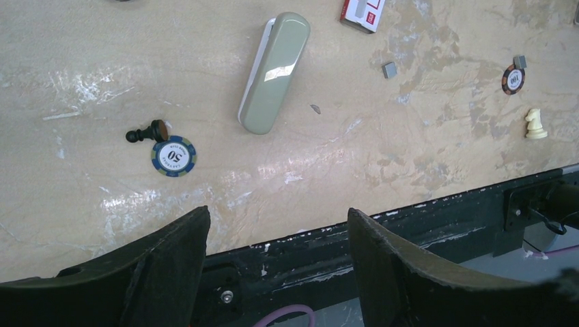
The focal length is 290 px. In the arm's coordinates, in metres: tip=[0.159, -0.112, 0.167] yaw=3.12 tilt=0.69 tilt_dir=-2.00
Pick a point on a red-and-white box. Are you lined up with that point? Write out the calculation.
Red-and-white box: pixel (362, 16)
Spot straight below the gripper: (234, 157)
Error right in the image ~ 0.128 m
Error up in the image ~ 0.140 m
Image right, in the arm's axes = (cos(yaw), sin(yaw)) = (cos(3.12), sin(3.12)) = (-1.000, 0.022)
Image up, in the arm's axes = (-sin(yaw), cos(yaw)) = (-0.022, -1.000)
Move = error right * image right + error up * image up = 0.128 * (-1.000, 0.022) + 0.140 * (-0.022, -1.000) = (-0.131, -0.137) m
Goal = tip + move = (0.159, -0.112) + (-0.131, -0.137) = (0.028, -0.249) m
Distance to move = sqrt((-0.131)**2 + (-0.137)**2) = 0.190 m
Lined up (within 0.02 m)? 0.190 >= 0.02, so no
